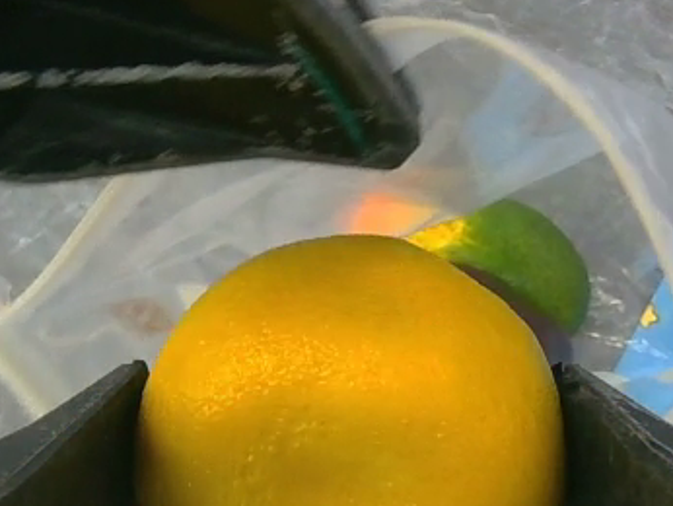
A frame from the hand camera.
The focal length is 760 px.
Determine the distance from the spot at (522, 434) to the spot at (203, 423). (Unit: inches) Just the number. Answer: 1.9
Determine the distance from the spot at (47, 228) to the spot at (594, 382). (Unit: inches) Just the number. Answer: 14.5
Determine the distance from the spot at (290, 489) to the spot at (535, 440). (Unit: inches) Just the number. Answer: 1.5
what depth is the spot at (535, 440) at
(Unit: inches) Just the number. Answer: 4.5
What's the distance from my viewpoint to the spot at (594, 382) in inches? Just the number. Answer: 5.1
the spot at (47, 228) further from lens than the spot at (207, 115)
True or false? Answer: true
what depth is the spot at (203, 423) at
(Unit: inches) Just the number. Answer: 4.4
